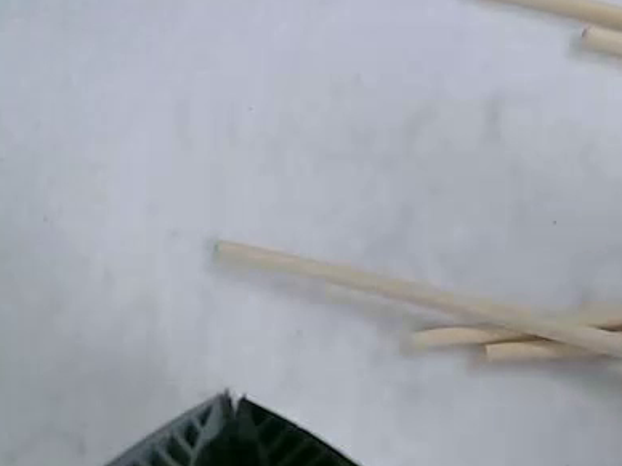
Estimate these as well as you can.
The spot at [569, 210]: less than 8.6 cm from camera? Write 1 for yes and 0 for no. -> 0
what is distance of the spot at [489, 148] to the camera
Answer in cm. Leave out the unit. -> 19.8
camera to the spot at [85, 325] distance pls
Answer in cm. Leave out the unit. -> 18.8
